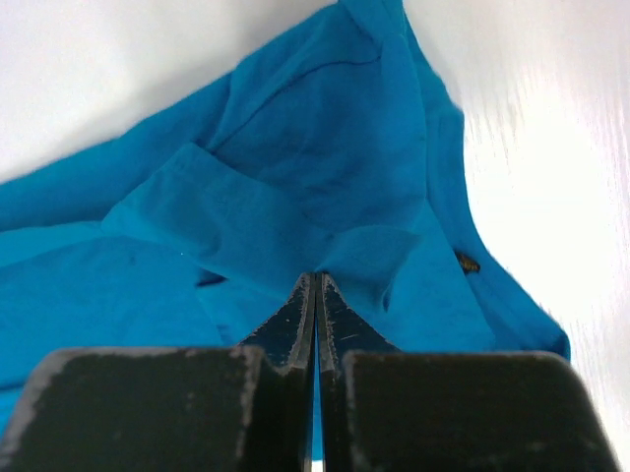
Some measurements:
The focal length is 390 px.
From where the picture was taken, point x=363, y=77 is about 0.202m away.
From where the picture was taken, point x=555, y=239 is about 0.217m away.
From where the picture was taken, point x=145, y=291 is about 0.290m away.
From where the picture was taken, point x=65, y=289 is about 0.299m away.
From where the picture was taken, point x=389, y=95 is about 0.198m away.
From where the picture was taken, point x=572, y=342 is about 0.228m away.
